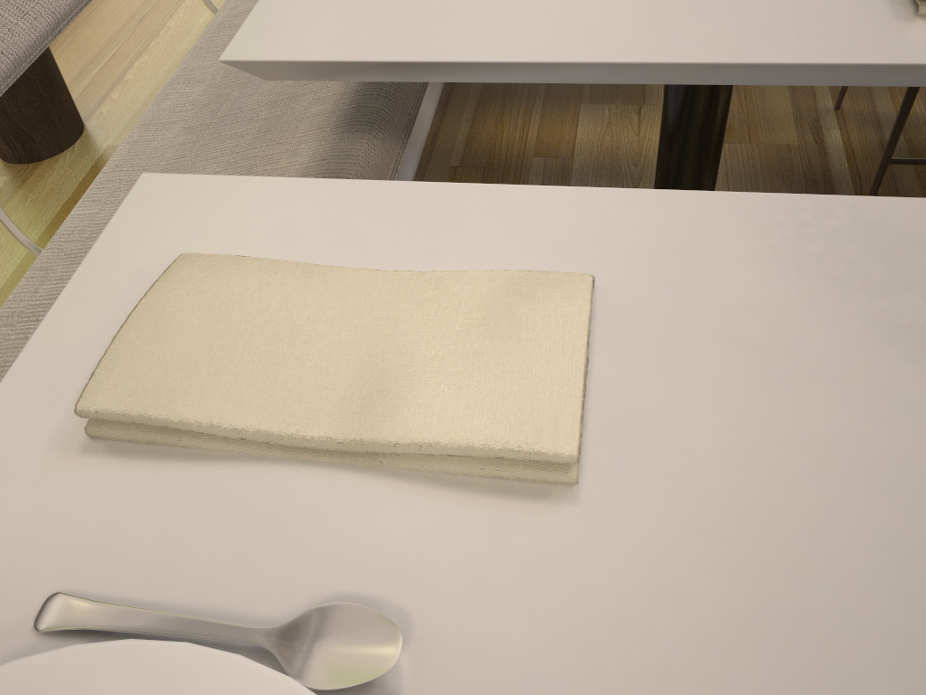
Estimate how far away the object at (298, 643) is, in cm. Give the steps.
Opposite edges: (39, 631), (401, 643)
Real size ≈ 16.4 cm
Size in pixels = sqrt((401 - 39)^2 + (643 - 631)^2) = 362 px
Focal length ≈ 800 px
Distance = focal length * real size / size in pixels = 800 * 16.4 / 362 = 36.2 cm
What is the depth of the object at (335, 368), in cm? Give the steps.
Opposite edges: (96, 364), (584, 407)
Real size ≈ 28.5 cm
Size in pixels = sqrt((584 - 96)^2 + (407 - 364)^2) = 490 px
Distance = focal length * real size / size in pixels = 800 * 28.5 / 490 = 46.5 cm
